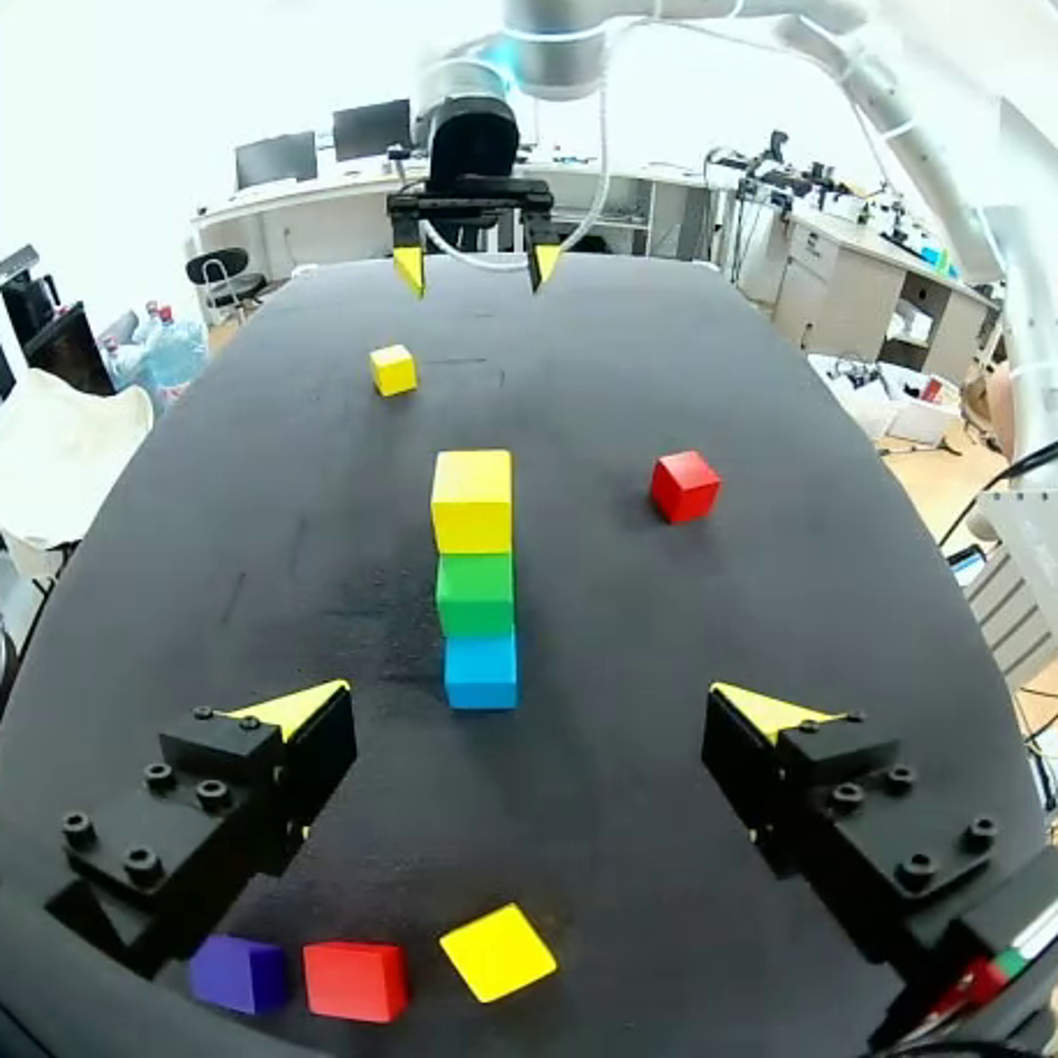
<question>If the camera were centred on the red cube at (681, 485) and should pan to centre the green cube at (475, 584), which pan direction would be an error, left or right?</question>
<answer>Right</answer>
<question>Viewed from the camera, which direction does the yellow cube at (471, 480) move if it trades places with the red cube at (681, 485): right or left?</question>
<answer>Right</answer>
